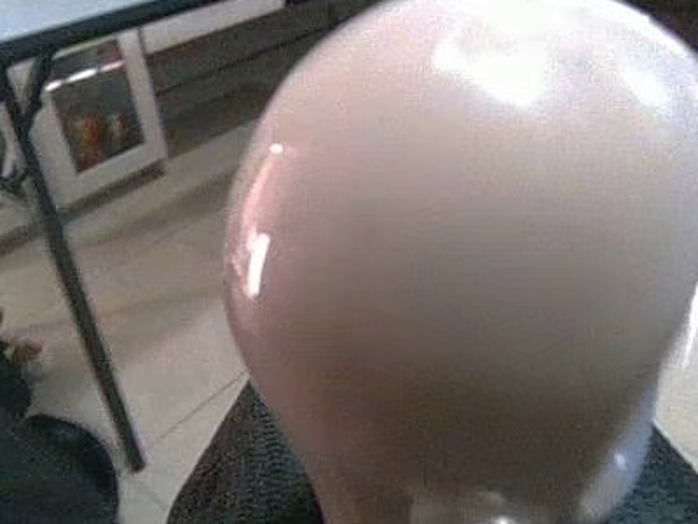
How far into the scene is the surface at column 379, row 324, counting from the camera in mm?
57 millimeters
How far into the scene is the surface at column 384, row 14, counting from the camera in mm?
61 millimeters
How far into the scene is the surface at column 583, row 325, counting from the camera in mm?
54 millimeters
